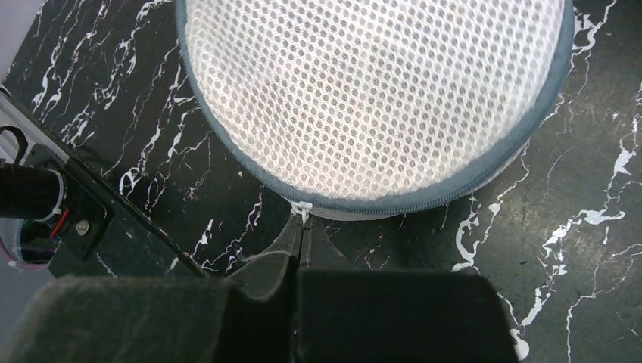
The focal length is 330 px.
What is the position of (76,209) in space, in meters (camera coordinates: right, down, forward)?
(-0.298, 0.029, 0.395)

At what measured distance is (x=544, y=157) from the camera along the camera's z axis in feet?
0.728

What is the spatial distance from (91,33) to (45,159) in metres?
0.187

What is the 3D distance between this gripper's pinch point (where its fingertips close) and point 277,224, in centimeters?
14.7

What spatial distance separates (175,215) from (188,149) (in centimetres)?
7.0

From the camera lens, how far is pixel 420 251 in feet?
0.795

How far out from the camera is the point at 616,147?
208 mm

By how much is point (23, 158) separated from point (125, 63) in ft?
0.670

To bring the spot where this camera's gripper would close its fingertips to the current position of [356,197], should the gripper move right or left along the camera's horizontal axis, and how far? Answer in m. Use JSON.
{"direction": "right", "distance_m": 0.022}

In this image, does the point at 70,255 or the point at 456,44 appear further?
the point at 70,255

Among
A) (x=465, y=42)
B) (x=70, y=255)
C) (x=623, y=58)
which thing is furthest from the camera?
(x=70, y=255)

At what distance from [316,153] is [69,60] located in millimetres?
513

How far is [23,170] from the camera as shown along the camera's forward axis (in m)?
0.369

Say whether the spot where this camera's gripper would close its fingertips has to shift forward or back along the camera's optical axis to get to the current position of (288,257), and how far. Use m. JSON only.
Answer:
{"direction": "back", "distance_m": 0.056}

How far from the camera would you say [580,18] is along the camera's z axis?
228mm

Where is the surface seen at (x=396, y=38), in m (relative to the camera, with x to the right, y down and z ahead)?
(0.033, -0.064, 0.143)

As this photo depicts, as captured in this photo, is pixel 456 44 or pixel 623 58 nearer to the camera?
pixel 456 44

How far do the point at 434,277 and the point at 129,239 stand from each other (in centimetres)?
40.2

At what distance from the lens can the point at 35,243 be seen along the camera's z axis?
42.5cm

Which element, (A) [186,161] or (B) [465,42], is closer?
(B) [465,42]

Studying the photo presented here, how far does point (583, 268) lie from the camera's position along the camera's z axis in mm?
204

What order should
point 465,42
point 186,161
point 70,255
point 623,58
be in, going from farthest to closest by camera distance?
1. point 70,255
2. point 186,161
3. point 623,58
4. point 465,42

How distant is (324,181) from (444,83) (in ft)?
0.213

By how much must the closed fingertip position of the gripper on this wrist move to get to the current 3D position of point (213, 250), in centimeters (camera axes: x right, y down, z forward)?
(-9.5, 4.5, 16.4)

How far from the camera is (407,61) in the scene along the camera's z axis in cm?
13.9

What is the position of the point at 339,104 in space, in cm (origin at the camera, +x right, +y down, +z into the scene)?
(0.8, -3.5, 14.4)

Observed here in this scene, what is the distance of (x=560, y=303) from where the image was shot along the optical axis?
0.673 feet
